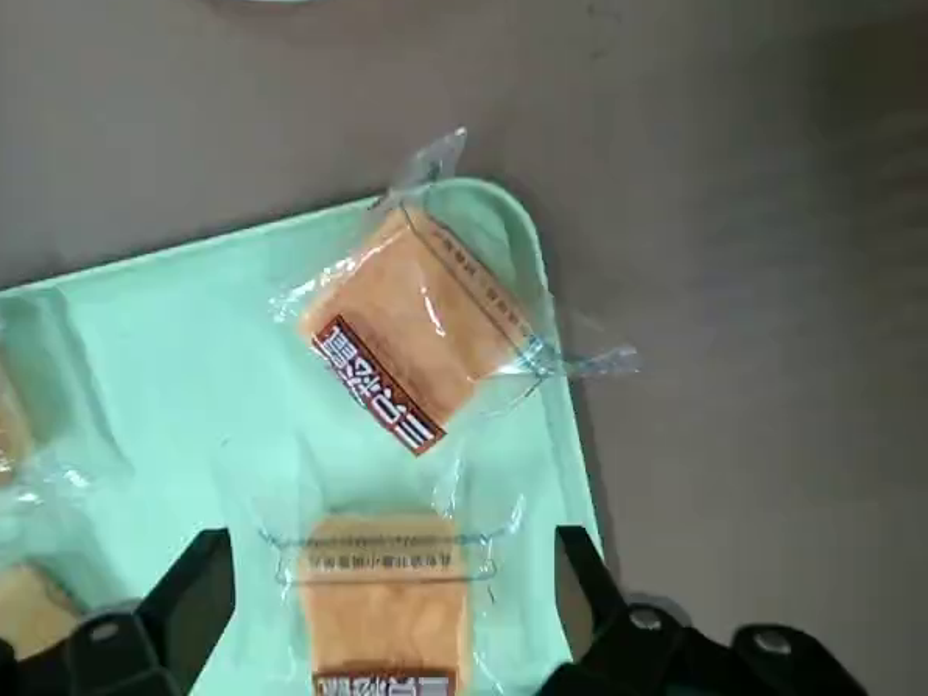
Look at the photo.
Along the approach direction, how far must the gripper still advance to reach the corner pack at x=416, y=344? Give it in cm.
8.2
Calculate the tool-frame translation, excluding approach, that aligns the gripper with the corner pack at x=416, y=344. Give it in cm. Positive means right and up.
(0.2, 3.8)
